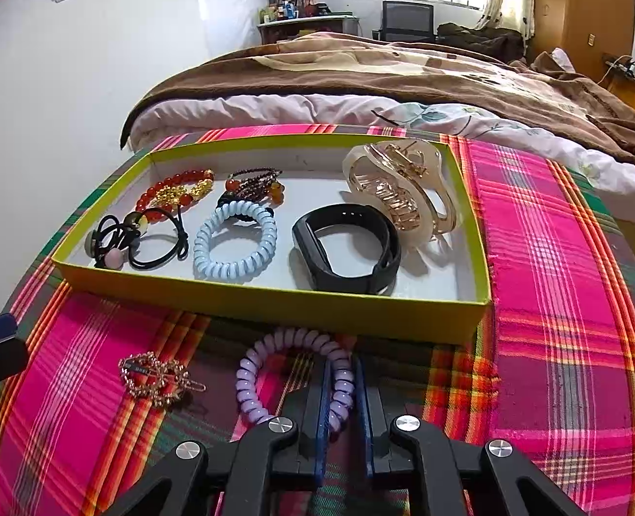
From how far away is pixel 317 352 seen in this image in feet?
0.429

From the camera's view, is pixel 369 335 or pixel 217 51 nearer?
pixel 369 335

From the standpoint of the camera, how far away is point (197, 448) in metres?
0.062

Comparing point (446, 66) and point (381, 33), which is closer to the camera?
point (446, 66)

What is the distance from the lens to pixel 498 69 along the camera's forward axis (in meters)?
1.100

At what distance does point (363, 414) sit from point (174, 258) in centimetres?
15.8

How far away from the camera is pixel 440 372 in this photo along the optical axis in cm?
11.8

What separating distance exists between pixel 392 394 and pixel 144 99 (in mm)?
905

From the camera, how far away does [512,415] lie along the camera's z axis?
0.318ft

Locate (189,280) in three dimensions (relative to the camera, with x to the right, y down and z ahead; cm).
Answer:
(-5.7, 0.9, 12.6)

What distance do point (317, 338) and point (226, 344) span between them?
46 millimetres

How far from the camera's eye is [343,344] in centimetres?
13.3

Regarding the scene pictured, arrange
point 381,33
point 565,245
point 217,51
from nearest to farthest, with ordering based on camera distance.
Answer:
1. point 565,245
2. point 217,51
3. point 381,33

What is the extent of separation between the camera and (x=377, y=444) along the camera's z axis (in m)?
0.068

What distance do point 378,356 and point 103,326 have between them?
6.65 inches

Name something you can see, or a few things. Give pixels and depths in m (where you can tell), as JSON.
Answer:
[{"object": "black hair tie", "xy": [146, 243]}, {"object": "blue coil tie", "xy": [235, 248]}, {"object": "purple coil hair tie", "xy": [264, 368]}, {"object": "yellow-green tray", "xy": [264, 304], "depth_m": 0.128}, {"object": "bed", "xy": [391, 79], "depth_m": 0.647}, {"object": "black band", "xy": [347, 248]}]

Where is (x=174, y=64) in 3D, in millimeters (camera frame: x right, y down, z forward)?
(-851, -1155, 1350)

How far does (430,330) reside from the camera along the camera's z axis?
11.9 cm
